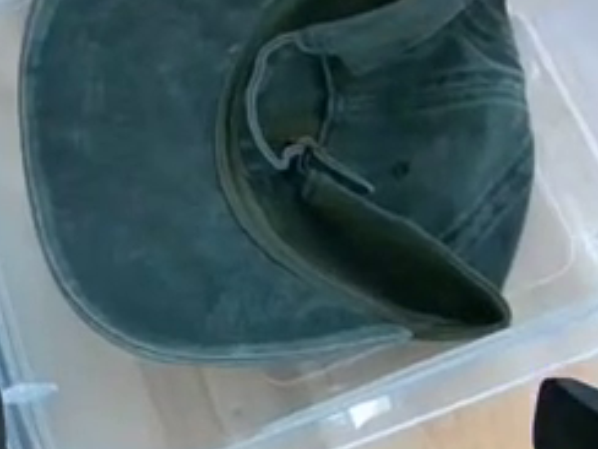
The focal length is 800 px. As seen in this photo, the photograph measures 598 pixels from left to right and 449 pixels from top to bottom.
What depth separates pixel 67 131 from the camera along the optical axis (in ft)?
0.883

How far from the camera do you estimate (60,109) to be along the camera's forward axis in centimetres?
26.8

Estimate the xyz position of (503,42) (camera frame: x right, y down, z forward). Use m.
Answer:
(0.069, -0.062, 0.289)

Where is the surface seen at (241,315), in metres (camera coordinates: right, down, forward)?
(-0.020, 0.031, 0.272)

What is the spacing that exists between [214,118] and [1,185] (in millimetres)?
84

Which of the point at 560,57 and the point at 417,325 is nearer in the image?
the point at 417,325

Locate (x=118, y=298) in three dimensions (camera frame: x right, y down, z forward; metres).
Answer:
(-0.062, 0.025, 0.268)

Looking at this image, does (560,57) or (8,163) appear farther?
(560,57)

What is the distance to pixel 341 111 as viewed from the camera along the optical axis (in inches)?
11.29

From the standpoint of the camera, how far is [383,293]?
0.289m

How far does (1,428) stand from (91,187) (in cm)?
17.8

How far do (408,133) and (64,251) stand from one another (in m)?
0.127

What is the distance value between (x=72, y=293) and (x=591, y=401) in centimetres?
20.3

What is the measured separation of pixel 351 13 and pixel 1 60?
127 millimetres

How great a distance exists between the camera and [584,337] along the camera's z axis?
352mm

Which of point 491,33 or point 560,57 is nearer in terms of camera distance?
point 491,33

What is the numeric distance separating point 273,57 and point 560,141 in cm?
17.3

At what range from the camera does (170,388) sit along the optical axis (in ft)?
1.254

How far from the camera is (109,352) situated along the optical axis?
1.279 ft

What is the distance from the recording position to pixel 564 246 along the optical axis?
1.197 feet

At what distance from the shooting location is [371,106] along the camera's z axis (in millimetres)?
288
